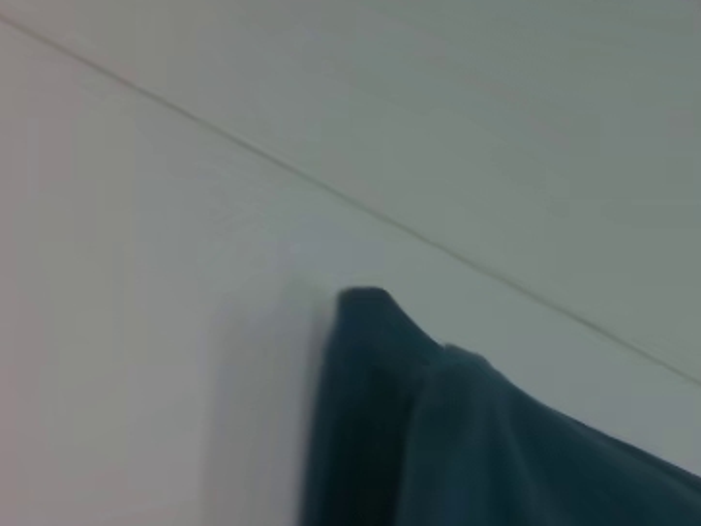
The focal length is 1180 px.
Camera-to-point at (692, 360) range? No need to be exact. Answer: approx. 14 inches
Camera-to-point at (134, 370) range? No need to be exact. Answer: approx. 10 inches
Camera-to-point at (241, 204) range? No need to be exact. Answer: approx. 12 inches
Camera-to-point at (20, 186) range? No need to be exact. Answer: approx. 10 inches
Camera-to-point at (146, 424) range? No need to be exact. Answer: approx. 9 inches
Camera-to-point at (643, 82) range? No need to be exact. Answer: approx. 20 inches
